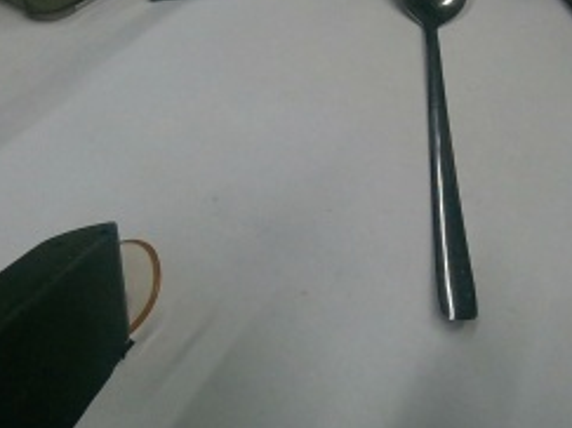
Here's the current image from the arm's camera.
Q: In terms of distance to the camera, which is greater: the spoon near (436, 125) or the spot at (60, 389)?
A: The spoon near (436, 125)
